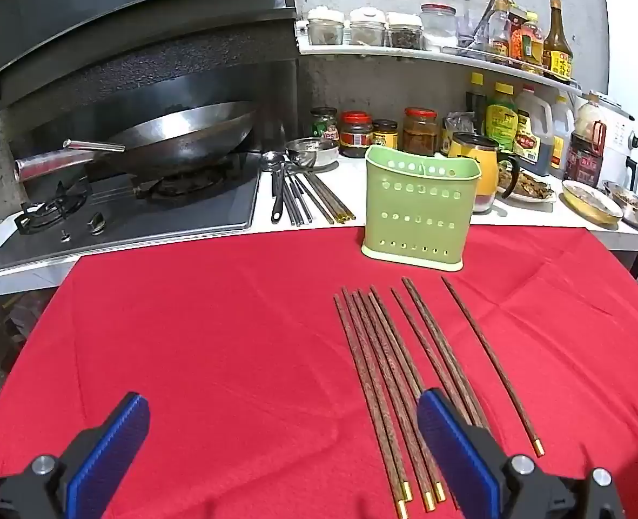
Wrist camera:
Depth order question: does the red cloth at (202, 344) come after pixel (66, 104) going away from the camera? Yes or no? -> no
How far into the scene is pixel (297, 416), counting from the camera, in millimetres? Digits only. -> 257
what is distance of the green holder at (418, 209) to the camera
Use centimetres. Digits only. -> 38.9
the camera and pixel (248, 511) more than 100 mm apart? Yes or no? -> yes
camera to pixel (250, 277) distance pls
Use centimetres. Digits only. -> 41.3
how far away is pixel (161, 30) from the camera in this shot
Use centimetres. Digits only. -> 60.5
